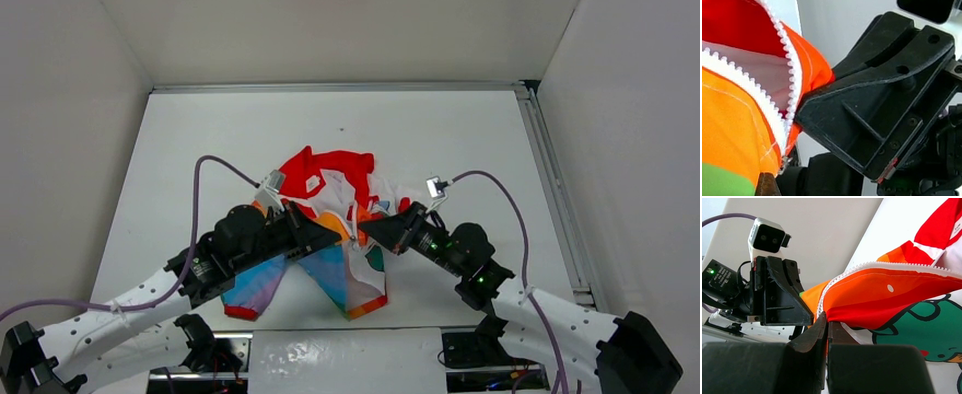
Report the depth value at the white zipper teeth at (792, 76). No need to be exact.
~7 in.
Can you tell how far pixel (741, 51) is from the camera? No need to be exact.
~7 in.
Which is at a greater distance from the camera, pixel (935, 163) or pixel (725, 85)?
Pixel (935, 163).
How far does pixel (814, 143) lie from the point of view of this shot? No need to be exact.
~28 in.
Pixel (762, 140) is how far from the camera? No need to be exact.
~5 in.
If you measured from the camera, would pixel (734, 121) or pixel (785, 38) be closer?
Pixel (734, 121).
